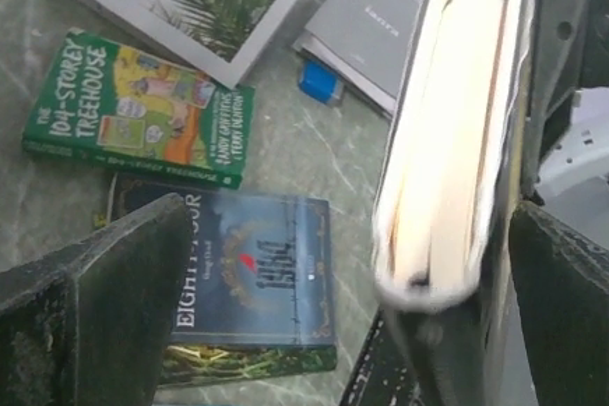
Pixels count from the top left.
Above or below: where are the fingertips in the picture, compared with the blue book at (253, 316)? Above.
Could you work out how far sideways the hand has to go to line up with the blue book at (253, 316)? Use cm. Left: 10.2 centimeters.
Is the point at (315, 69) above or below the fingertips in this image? Above.
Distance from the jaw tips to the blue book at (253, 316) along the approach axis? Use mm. 133 millimeters.
